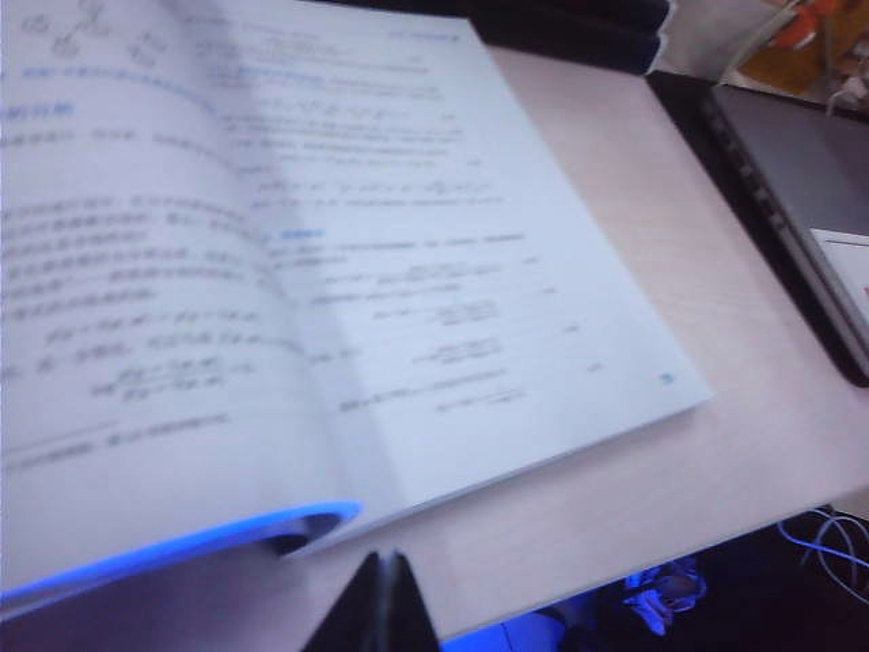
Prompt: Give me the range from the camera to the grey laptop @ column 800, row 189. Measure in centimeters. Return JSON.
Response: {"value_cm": 40}

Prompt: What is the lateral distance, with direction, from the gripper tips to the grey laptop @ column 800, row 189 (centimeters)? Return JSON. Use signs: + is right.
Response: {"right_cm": 23}

